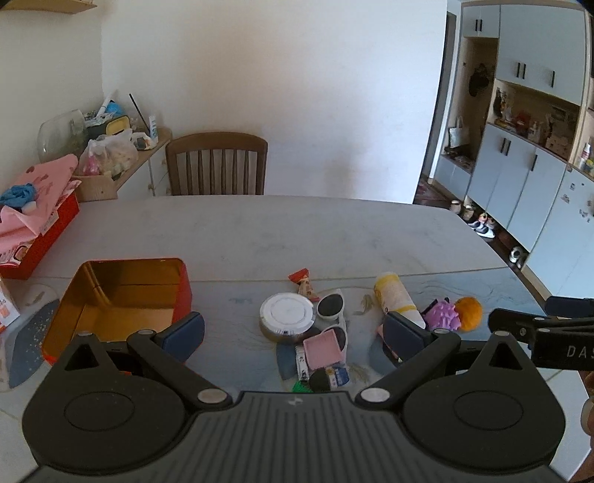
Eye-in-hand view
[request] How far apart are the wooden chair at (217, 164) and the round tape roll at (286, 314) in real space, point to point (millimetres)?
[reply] 1008 mm.
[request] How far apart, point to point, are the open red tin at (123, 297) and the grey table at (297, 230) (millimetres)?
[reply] 359 mm.
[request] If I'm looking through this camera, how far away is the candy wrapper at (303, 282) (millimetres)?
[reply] 423 mm.
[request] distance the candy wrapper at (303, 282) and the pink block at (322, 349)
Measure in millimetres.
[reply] 121 mm.
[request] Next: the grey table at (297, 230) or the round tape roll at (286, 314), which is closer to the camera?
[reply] The round tape roll.
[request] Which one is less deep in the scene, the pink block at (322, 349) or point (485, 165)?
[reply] The pink block at (322, 349).
